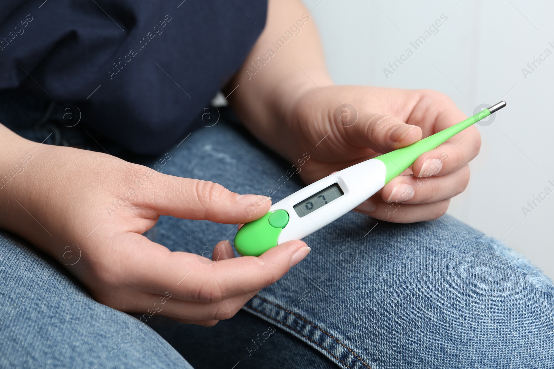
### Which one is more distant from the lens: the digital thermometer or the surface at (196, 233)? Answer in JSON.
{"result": "surface at (196, 233)"}

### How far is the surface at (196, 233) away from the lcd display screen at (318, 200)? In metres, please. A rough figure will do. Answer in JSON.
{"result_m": 0.07}

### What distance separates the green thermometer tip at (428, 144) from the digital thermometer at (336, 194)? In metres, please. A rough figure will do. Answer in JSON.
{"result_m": 0.04}

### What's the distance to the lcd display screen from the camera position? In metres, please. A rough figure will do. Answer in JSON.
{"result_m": 0.21}

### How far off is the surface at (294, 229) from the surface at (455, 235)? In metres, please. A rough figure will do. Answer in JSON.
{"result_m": 0.08}

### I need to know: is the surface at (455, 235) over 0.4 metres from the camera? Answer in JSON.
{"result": false}

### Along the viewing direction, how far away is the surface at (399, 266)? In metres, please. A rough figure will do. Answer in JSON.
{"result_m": 0.22}

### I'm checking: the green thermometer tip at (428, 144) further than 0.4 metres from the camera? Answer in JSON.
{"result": false}

